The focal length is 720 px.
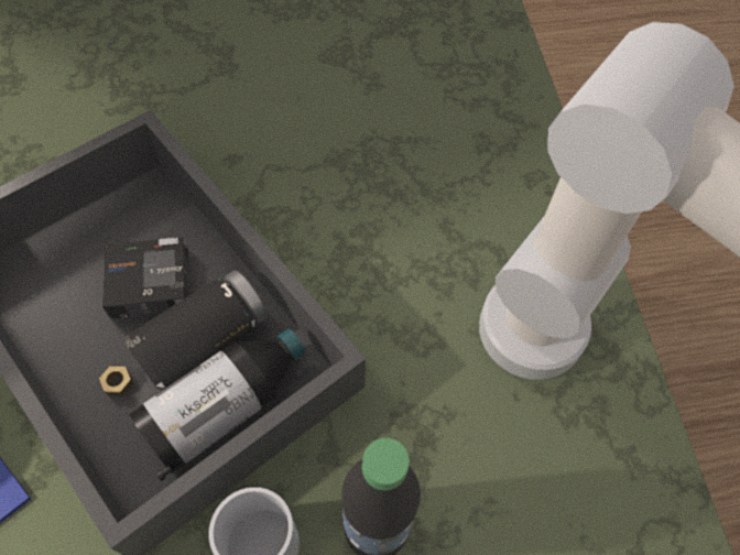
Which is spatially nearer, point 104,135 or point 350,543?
point 350,543

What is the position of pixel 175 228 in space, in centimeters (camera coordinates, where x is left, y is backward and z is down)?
(21.7, -81.8, -5.5)

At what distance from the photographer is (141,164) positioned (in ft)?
2.757

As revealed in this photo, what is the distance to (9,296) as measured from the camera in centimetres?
77.3

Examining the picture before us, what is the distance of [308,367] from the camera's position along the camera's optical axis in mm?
739

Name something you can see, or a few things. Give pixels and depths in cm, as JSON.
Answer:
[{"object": "bottle", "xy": [215, 398], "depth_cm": 65.4}, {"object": "jar", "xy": [196, 328], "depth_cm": 69.1}, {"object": "nut", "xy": [110, 376], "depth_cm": 72.3}]

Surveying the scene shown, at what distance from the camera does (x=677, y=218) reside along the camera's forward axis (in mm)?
1861

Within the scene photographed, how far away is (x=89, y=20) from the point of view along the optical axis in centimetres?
97.9

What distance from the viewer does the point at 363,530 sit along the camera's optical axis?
0.532 metres

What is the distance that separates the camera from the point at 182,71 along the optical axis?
93.8 centimetres

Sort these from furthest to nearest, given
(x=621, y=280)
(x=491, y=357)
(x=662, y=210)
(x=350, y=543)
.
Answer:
(x=662, y=210) → (x=621, y=280) → (x=491, y=357) → (x=350, y=543)

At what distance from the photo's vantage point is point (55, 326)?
75.7 cm

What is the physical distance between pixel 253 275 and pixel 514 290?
299 millimetres

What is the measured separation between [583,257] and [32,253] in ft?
1.914

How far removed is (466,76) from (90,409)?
608 millimetres

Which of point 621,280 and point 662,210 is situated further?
point 662,210

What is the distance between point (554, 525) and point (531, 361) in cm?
15.7

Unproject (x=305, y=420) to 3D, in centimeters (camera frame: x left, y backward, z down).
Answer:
(6.0, -68.0, 13.4)
